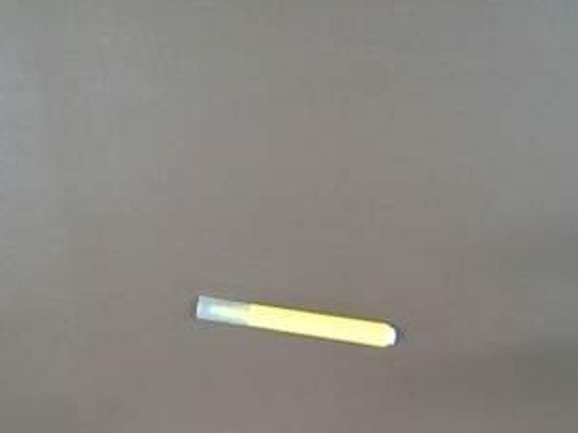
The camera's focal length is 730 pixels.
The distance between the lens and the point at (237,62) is 18.6 in.
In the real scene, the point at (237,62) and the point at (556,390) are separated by 12.0 in, point to point.
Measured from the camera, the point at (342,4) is 18.4 in away.
